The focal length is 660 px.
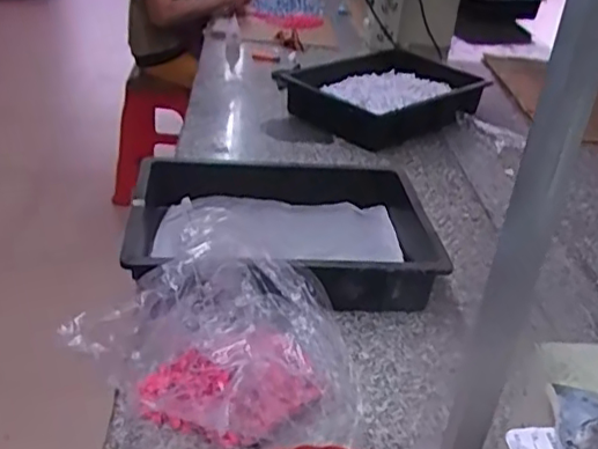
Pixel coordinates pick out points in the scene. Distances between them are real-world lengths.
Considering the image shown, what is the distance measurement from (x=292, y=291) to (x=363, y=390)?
0.497ft

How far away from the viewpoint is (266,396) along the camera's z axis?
0.743m

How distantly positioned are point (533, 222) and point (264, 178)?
0.721 meters

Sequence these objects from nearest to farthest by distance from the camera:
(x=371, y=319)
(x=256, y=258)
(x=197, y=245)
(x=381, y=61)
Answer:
1. (x=197, y=245)
2. (x=256, y=258)
3. (x=371, y=319)
4. (x=381, y=61)

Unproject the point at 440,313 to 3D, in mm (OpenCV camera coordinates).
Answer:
(212, 133, 998)

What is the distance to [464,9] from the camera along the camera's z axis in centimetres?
228.6

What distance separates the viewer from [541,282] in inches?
42.25

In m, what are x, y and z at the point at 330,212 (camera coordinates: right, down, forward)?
(0.056, -0.022, 1.183)

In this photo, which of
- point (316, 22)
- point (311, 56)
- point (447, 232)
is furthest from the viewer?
point (316, 22)

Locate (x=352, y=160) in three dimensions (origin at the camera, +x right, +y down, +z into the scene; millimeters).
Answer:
(115, -139, 1434)

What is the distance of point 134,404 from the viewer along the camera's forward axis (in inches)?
30.13

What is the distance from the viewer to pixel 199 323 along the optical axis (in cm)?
78.3

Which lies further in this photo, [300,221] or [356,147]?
[356,147]

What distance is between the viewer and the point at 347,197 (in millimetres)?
1227

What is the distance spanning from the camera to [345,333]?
0.934 m

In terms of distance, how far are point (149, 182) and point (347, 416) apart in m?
0.557

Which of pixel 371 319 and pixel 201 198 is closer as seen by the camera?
pixel 371 319

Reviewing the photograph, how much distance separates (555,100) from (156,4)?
7.335 feet

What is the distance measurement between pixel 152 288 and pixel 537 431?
1.467 feet

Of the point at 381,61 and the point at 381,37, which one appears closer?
the point at 381,61

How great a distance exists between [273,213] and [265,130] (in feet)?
1.412

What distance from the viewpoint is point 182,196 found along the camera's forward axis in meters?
1.186

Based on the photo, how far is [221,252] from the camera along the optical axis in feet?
2.585
